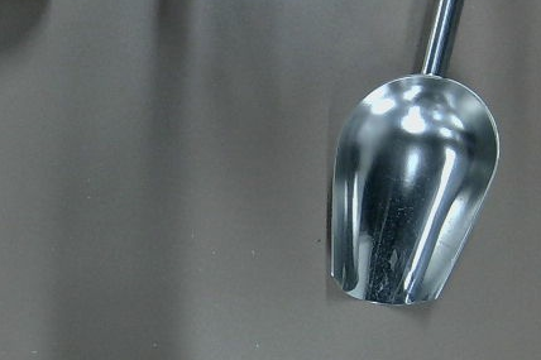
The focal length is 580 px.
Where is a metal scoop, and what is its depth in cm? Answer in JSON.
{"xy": [419, 143], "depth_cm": 36.4}
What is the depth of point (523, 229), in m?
0.39
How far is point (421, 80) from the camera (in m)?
0.35
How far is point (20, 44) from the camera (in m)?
0.42
